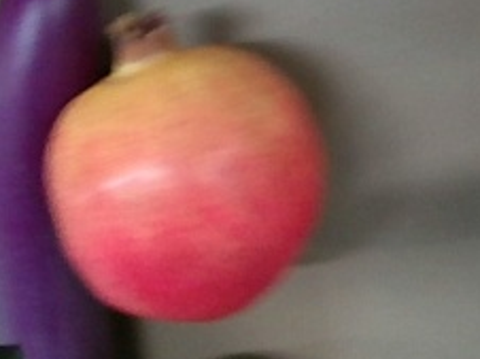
Measured across, the round red-yellow fruit at [187, 162] comes to 2.9 inches.
The camera is separated from the round red-yellow fruit at [187, 162] by 8.0 inches.
